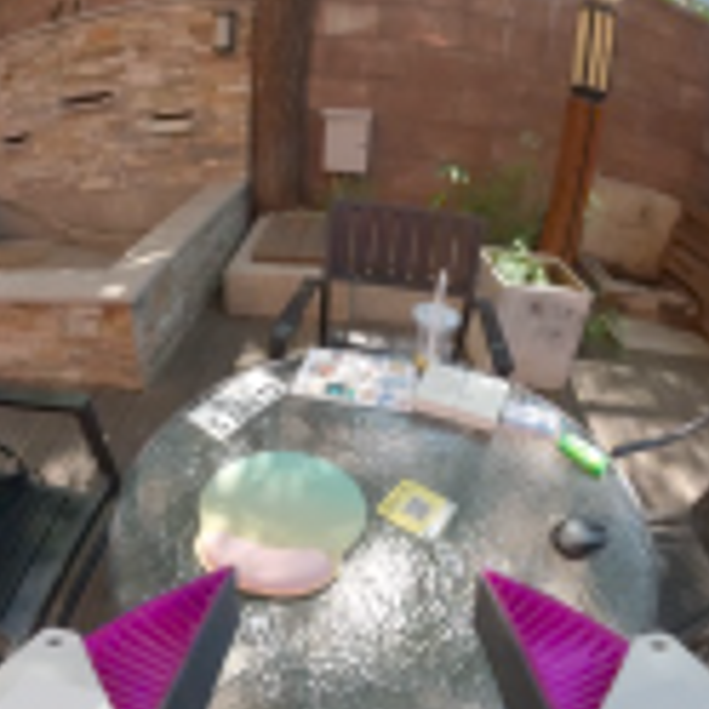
Give the pixel coordinates of a brick wall. Answer in JSON. -> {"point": [431, 42]}
Where in the image can you see a planter? Answer in JSON. -> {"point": [534, 311]}
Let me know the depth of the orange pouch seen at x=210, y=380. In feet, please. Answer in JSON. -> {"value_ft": null}
